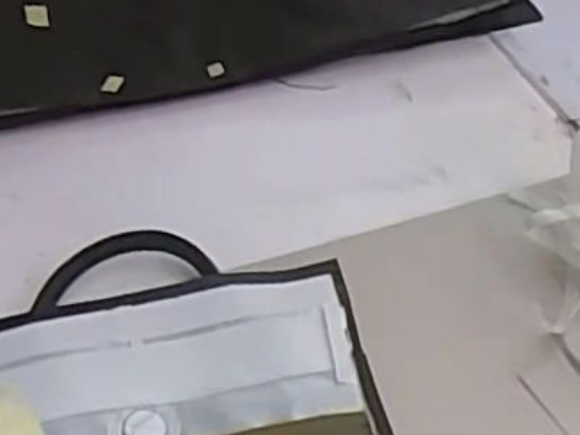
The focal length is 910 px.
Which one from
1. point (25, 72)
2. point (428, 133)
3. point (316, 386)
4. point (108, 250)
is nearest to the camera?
point (316, 386)

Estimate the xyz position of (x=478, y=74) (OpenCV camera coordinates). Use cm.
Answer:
(13.3, -10.1, 64.6)

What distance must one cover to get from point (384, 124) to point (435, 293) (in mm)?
140

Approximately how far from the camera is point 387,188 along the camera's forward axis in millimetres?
571

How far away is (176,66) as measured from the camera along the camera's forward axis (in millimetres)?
651

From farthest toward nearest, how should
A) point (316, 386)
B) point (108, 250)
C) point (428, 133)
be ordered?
point (428, 133), point (108, 250), point (316, 386)

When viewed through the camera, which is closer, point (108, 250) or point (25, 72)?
point (108, 250)

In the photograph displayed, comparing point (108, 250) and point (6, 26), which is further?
point (6, 26)

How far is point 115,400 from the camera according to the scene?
45.5 cm

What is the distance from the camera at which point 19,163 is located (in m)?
0.611

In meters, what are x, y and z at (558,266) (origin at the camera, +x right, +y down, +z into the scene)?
(0.144, 0.026, 0.495)

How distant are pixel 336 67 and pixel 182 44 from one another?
0.365ft

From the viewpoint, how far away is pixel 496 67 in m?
0.651

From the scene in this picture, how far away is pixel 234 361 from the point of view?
1.519 feet

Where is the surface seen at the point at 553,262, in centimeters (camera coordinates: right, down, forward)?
(14.1, 2.4, 49.8)

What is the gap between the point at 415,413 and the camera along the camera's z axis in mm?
459

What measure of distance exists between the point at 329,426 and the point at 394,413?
41 mm

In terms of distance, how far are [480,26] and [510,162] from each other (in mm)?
145

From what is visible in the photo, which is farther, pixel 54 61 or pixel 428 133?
pixel 54 61

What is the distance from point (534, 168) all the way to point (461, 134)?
51mm

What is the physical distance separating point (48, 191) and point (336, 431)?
0.268 meters

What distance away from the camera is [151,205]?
1.939 feet

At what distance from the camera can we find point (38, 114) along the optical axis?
62.1 centimetres
